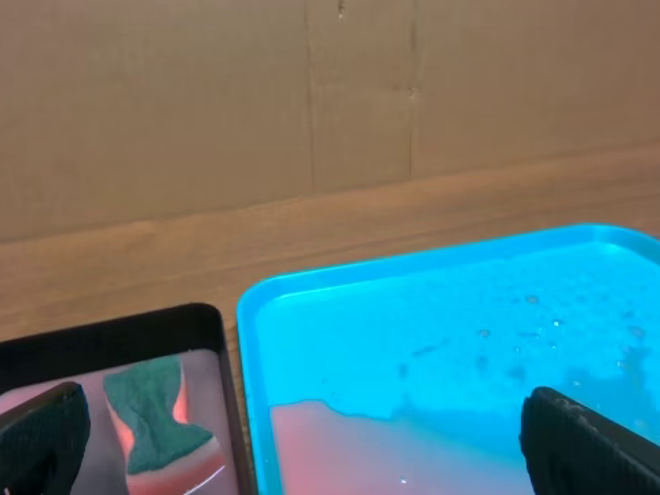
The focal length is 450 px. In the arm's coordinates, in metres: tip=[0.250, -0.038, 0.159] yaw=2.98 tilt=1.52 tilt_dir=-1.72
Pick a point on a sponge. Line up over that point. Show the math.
Sponge: pixel (173, 458)
Where the gripper would land: below the image
Gap right in the image ≈ -0.082 m
Gap up in the image ≈ 0.093 m
Image right, in the arm's axes = (cos(yaw), sin(yaw)) = (cos(2.98), sin(2.98)) = (-0.987, 0.161)
Image up, in the arm's axes = (-sin(yaw), cos(yaw)) = (-0.161, -0.987)
Move = gap right · image right + gap up · image up = -0.082 · (-0.987, 0.161) + 0.093 · (-0.161, -0.987) = (0.066, -0.105) m
Goal = tip + move = (0.250, -0.038) + (0.066, -0.105) = (0.316, -0.143) m
Length of the move = √(0.066² + (-0.105)²) = 0.124 m
Lined up to begin with (within 0.02 m)? 0.124 ≥ 0.02, so no
